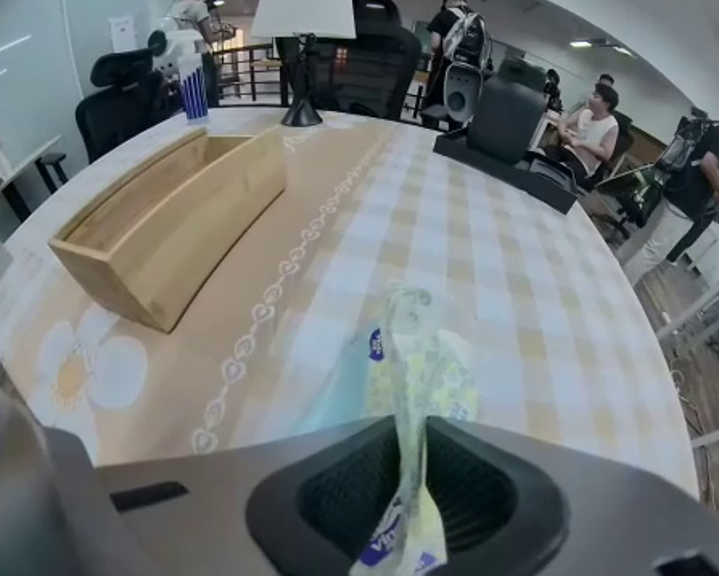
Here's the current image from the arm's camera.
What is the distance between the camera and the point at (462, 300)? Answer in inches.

8.2

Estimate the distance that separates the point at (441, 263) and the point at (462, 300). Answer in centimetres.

4.9

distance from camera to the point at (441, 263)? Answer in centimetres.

23.9

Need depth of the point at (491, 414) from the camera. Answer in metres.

0.141

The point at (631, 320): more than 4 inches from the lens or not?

Yes

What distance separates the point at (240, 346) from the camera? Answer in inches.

6.9

